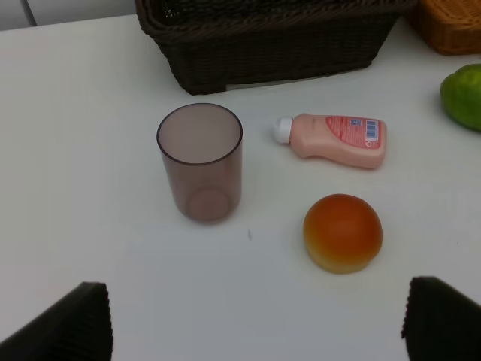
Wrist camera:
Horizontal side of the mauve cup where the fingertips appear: right
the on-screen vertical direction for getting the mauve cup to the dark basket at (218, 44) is up
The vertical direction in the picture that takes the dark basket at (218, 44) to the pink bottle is down.
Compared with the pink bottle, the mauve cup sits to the left in the photo.
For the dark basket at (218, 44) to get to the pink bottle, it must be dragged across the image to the right.
